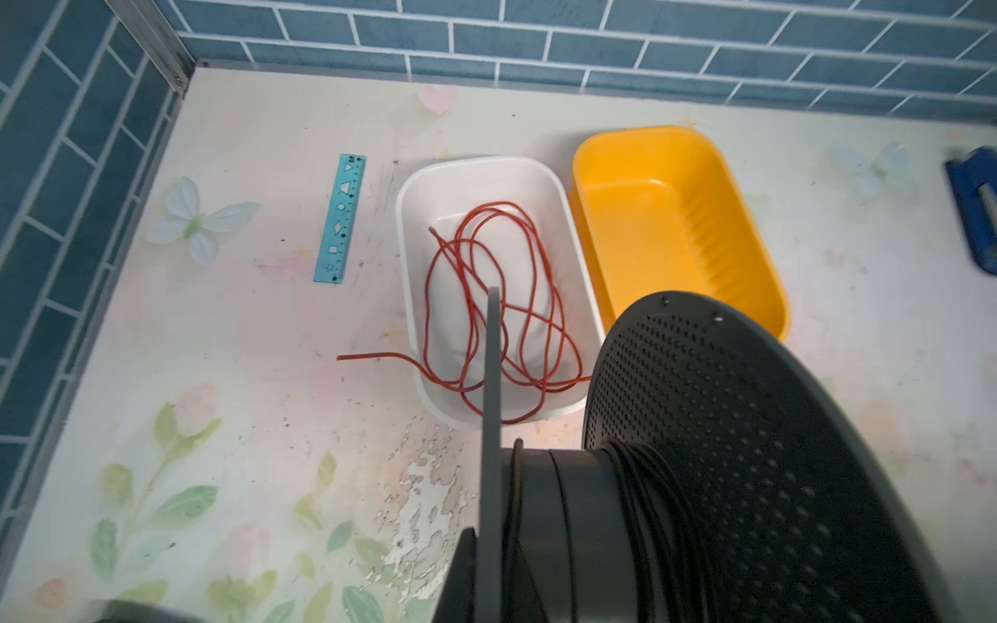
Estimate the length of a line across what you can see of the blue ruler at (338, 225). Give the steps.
Physical span ≈ 15.9 cm
Endpoints: (327, 282), (353, 154)
Span in pixels = √((353 − 327)² + (282 − 154)²) = 131 px
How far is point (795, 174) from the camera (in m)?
0.45
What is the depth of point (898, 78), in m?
0.48
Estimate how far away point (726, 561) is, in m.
0.09
